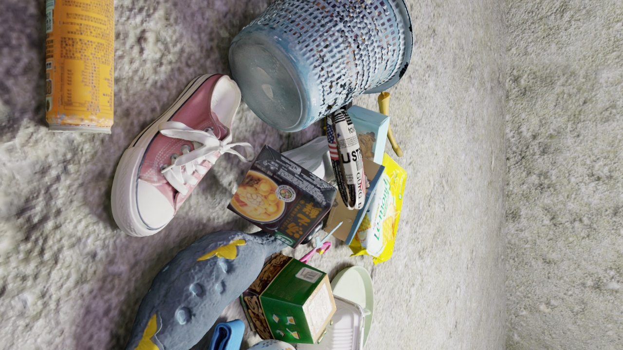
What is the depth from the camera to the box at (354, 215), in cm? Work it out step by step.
Edge pixels: (370, 160), (335, 237)
Real size parallel to the image plane ≈ 15.9 cm
Size in pixels = sqrt((370 - 335)^2 + (237 - 160)^2) = 85 px
Focal length ≈ 450 px
Depth = focal length * real size / size in pixels = 450 * 15.9 / 85 = 84.2 cm
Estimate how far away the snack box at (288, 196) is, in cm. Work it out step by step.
Edge pixels: (245, 175), (320, 221)
Real size parallel to the image plane ≈ 12.0 cm
Size in pixels = sqrt((320 - 245)^2 + (221 - 175)^2) = 88 px
Depth = focal length * real size / size in pixels = 450 * 12.0 / 88 = 61.4 cm
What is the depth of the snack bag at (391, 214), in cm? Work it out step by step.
Edge pixels: (390, 156), (352, 256)
Real size parallel to the image plane ≈ 23.8 cm
Size in pixels = sqrt((390 - 352)^2 + (256 - 156)^2) = 107 px
Depth = focal length * real size / size in pixels = 450 * 23.8 / 107 = 100.1 cm
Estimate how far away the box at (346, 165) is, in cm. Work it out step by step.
Edge pixels: (336, 110), (358, 209)
Real size parallel to the image plane ≈ 16.2 cm
Size in pixels = sqrt((358 - 336)^2 + (209 - 110)^2) = 101 px
Depth = focal length * real size / size in pixels = 450 * 16.2 / 101 = 72.2 cm
